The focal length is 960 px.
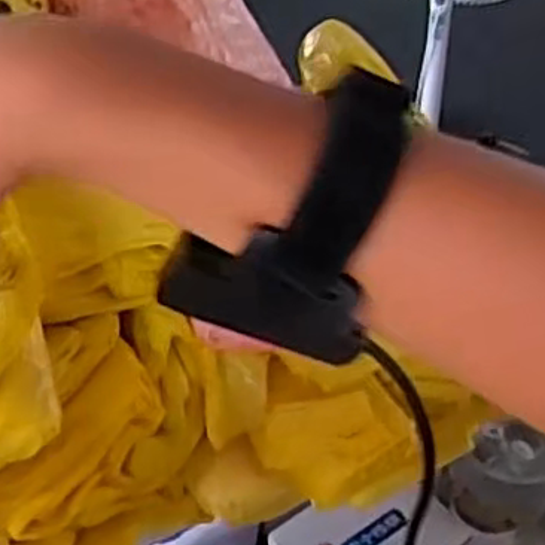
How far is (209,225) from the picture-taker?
0.856 ft

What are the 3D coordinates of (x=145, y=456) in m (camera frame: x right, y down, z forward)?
(-0.053, 0.076, 0.397)

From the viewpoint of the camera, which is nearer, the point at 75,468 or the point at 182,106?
the point at 182,106

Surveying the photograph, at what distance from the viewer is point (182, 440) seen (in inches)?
15.80

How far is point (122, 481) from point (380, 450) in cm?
11.1

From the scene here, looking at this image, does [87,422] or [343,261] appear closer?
[343,261]

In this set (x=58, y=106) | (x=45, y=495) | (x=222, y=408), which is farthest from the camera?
(x=222, y=408)

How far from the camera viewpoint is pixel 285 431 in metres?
0.405

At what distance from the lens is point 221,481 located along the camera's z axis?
407 millimetres

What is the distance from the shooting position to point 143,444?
39.4 cm

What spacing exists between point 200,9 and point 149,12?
0.094 ft

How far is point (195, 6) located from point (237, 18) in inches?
1.16

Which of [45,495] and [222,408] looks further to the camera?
[222,408]

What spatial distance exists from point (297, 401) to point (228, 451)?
0.037 metres

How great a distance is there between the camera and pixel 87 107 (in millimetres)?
249

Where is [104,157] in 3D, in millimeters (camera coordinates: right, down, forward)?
(-44, -30, 253)

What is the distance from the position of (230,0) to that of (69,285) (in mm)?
229

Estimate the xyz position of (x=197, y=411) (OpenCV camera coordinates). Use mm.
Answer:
(-31, 58, 399)

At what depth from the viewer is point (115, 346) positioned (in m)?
0.373

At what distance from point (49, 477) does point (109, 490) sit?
0.042 meters

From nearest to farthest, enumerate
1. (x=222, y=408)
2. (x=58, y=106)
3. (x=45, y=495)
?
(x=58, y=106) → (x=45, y=495) → (x=222, y=408)

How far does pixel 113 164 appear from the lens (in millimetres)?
254

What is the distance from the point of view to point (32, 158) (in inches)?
9.89
